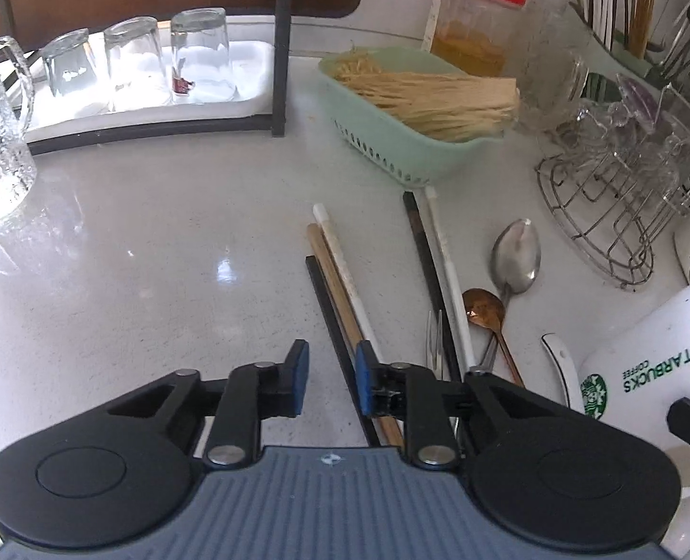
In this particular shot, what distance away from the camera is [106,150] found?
0.242 meters

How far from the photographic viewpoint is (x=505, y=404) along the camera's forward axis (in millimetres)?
86

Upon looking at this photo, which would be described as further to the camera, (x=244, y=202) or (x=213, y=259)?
(x=244, y=202)

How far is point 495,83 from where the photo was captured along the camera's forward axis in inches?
8.33

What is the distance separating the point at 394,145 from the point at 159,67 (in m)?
0.227

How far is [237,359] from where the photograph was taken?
0.588 feet

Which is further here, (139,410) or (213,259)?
(213,259)

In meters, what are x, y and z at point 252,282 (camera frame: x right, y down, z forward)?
(-0.054, 0.002, 0.204)

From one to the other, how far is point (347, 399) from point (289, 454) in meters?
0.122

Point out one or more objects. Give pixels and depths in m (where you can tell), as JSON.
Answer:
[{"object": "copper spoon", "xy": [484, 308], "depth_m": 0.217}, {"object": "small fork", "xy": [438, 367]}, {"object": "silver spoon", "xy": [517, 253], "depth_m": 0.225}, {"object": "tray", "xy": [255, 78], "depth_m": 0.302}, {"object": "black chopstick", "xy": [334, 319], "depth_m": 0.199}]

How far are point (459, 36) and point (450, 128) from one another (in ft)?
0.481

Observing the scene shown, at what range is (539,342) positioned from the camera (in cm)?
21.4

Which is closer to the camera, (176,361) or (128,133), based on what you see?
(176,361)

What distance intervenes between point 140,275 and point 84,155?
0.501ft

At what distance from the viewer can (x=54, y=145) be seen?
0.227m

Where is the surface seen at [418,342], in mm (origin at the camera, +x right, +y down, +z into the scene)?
(43, 36, 201)

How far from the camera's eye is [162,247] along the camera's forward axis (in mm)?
206

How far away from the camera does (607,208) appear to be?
0.310 m
